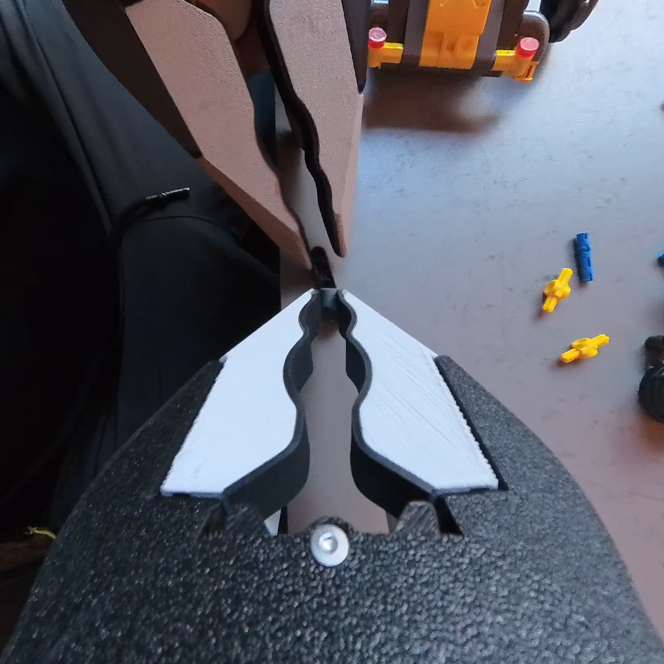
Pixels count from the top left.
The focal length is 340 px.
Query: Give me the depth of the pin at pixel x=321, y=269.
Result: 169 millimeters
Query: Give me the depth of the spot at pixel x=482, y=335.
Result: 168 millimeters
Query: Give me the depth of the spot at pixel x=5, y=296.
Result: 180 millimeters
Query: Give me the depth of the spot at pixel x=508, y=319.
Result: 168 millimeters
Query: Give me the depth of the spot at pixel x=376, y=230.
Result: 172 millimeters
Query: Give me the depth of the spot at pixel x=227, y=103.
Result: 113 millimeters
